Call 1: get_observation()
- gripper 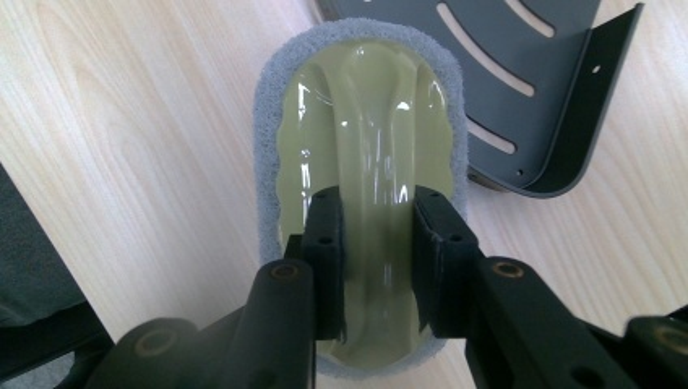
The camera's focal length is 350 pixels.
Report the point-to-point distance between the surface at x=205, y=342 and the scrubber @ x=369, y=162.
around 5.4 centimeters
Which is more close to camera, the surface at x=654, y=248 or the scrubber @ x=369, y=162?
the scrubber @ x=369, y=162
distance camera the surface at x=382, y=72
around 9.2 centimeters
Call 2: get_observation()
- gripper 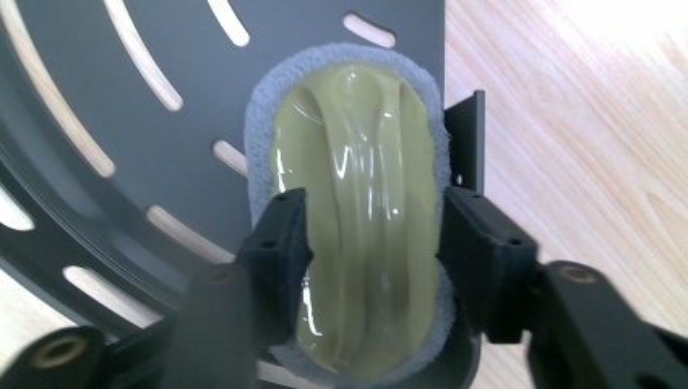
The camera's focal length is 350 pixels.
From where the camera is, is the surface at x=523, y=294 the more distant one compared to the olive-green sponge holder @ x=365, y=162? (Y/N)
N
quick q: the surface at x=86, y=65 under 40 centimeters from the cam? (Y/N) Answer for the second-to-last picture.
Y
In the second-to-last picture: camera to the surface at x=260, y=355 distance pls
around 5.1 centimeters
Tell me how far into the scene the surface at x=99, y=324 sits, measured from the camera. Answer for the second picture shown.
around 11.8 centimeters
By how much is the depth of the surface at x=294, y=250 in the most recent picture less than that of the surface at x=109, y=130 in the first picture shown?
13.9 centimeters
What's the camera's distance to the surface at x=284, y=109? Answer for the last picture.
around 11.4 centimeters
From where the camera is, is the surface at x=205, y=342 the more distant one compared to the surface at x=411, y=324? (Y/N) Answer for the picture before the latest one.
N
